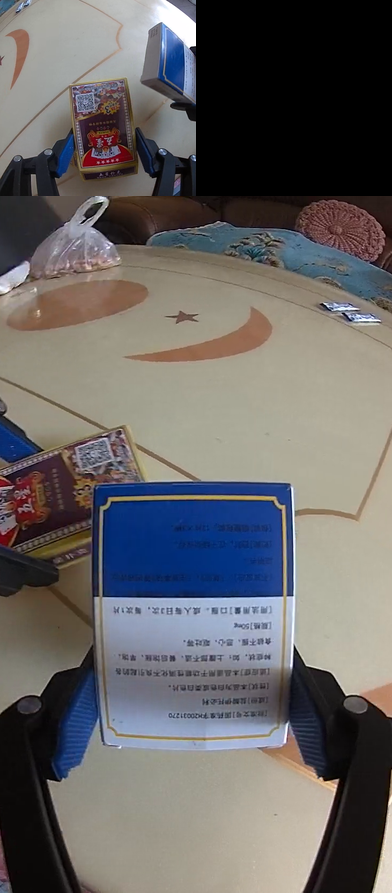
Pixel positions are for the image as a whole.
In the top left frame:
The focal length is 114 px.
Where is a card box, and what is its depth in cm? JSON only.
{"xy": [104, 127], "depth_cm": 10.5}
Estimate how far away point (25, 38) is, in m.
0.17
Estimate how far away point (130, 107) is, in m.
0.11
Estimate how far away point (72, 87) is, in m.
0.11
